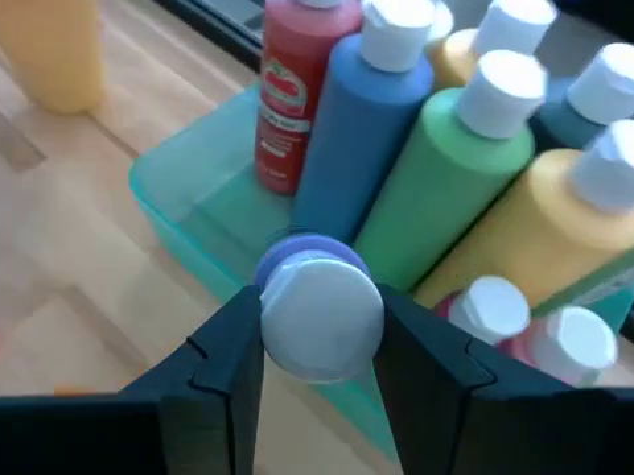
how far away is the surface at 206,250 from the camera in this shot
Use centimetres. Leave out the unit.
28.2
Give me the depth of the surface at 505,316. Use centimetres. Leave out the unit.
18.6
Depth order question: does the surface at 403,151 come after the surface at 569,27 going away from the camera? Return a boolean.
false
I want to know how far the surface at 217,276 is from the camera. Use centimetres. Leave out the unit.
23.0
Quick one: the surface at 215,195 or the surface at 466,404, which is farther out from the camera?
surface at 215,195
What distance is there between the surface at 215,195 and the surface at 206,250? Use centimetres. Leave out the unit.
4.4
